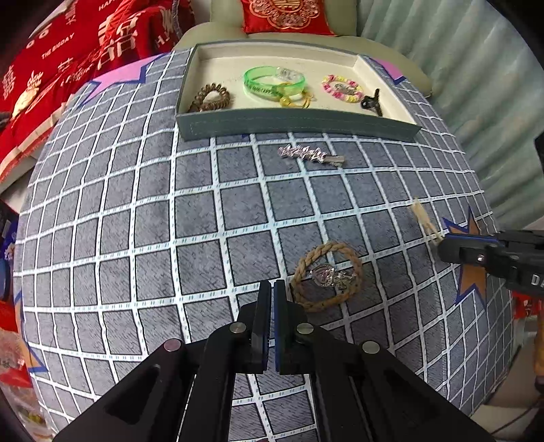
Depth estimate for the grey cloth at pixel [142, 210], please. 149 mm
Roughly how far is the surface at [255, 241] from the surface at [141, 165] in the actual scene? 133 mm
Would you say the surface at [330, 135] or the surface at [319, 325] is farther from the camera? the surface at [330, 135]
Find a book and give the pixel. can't see any book
